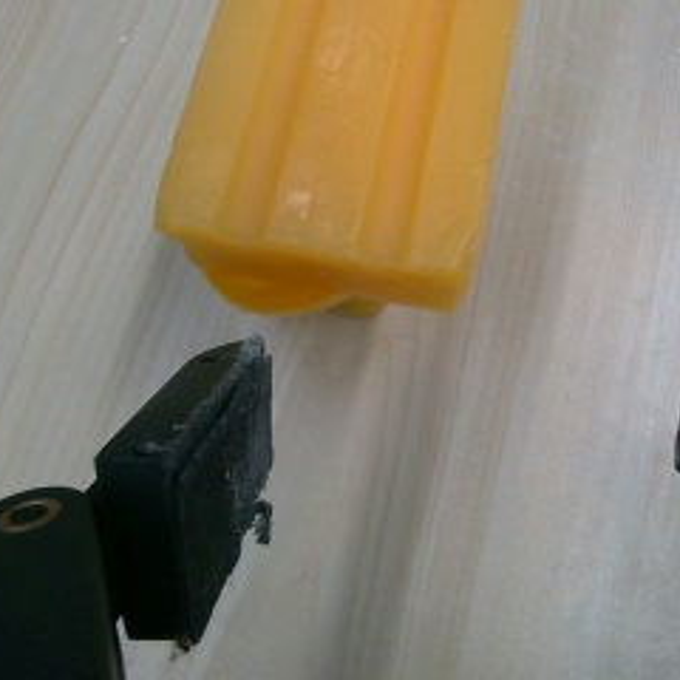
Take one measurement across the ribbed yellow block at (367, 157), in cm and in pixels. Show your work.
True size ≈ 6.9 cm
Edge pixels: (171, 157), (491, 157)
Size in pixels = 491 - 171 = 320 px
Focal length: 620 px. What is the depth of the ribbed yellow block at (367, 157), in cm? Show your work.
Depth = focal length × true size / size in pixels = 620 × 6.9 / 320 = 13.4 cm
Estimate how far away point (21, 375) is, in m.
0.210
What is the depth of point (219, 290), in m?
0.154
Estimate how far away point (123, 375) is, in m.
0.209
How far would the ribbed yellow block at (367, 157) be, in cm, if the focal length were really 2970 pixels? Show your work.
Depth = focal length × true size / size in pixels = 2970 × 6.9 / 320 = 64.0 cm
